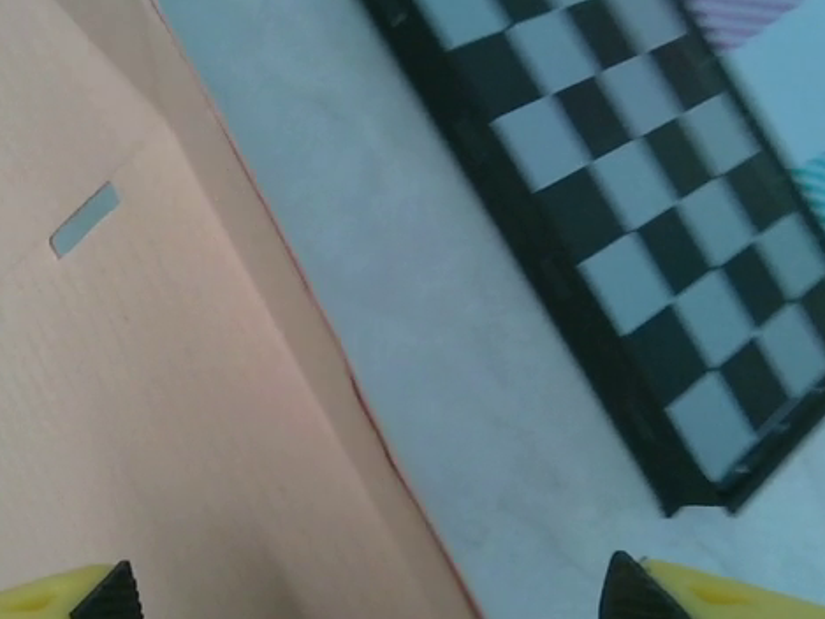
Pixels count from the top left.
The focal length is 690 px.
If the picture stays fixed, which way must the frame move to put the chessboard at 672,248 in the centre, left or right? right
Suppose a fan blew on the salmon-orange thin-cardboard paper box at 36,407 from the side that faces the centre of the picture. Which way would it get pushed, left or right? left
